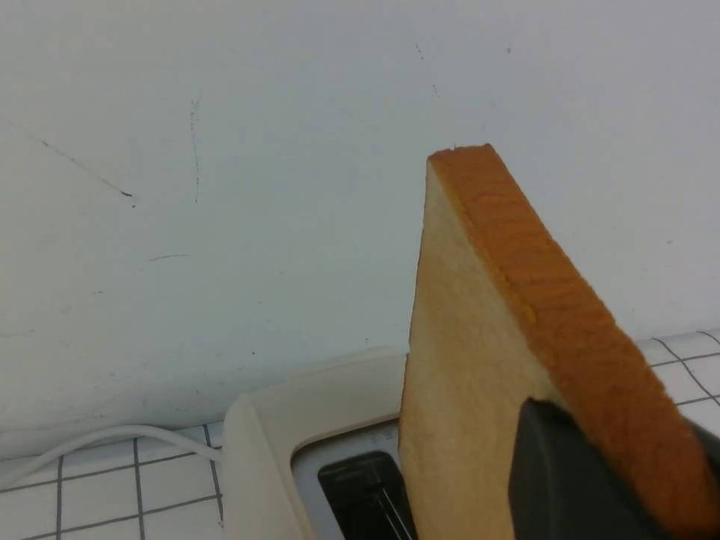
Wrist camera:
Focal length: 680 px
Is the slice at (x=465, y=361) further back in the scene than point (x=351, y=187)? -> no
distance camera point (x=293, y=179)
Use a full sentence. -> The range from the camera to point (x=293, y=179) is 40.1cm.
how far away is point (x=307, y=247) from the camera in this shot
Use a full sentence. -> In camera coordinates, point (x=307, y=247) has a depth of 43.1cm.
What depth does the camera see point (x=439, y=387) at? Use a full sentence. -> The estimated depth of point (x=439, y=387) from the camera is 18.0cm.
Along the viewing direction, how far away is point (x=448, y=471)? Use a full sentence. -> Point (x=448, y=471) lies at roughly 18.1cm from the camera.
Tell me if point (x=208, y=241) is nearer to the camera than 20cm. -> no
